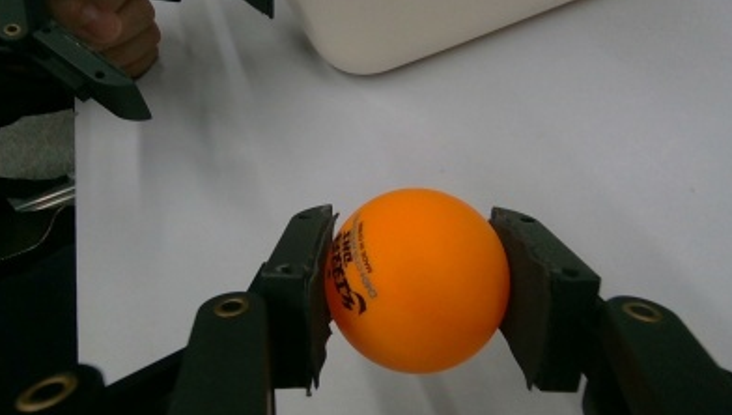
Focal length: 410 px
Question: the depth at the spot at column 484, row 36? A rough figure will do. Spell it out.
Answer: Twenty-four centimetres

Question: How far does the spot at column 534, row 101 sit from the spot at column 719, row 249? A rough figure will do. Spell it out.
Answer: Ten centimetres

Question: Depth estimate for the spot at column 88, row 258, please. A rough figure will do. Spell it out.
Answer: Nineteen centimetres

